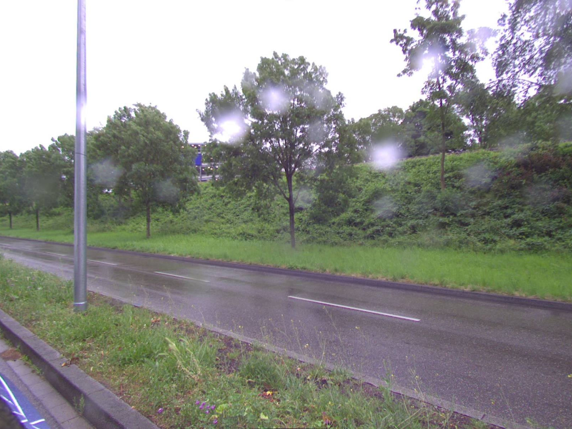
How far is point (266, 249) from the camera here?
18.7m

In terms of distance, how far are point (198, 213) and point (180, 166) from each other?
343 inches

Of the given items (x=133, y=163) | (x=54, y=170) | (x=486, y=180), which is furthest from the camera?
(x=54, y=170)

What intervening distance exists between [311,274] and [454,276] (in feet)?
13.6

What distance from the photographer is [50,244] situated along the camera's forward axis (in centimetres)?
2935

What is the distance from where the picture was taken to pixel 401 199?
69.4ft

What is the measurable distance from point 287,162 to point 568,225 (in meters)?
11.8

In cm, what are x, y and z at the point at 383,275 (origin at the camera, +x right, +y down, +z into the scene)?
(279, 170, 1022)

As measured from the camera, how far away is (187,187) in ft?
84.6

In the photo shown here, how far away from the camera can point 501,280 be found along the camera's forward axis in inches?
341

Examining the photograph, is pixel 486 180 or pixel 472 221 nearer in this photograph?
pixel 472 221

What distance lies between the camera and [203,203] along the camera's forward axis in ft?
119

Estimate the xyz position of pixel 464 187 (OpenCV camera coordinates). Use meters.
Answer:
(10.02, -1.48, 19.85)

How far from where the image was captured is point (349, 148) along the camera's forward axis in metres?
17.2

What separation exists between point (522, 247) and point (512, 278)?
581 centimetres

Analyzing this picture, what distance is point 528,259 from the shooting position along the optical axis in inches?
449

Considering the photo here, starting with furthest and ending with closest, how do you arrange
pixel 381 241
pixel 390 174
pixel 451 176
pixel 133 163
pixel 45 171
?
pixel 45 171, pixel 133 163, pixel 390 174, pixel 451 176, pixel 381 241

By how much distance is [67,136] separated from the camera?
36.9m

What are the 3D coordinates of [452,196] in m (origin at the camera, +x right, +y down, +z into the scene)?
(8.52, -0.87, 18.13)

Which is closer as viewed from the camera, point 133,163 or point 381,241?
point 381,241

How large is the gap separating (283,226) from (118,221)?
28225 mm

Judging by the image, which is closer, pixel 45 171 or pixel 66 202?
pixel 66 202

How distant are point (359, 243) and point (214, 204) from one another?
63.6 feet
